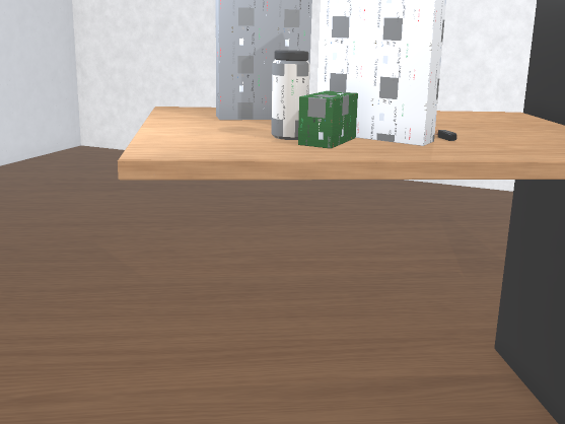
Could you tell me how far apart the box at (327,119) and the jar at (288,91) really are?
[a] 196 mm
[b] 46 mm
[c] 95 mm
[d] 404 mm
c
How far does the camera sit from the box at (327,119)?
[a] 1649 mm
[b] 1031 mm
b
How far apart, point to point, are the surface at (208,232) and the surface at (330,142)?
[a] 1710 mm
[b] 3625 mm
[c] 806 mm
a
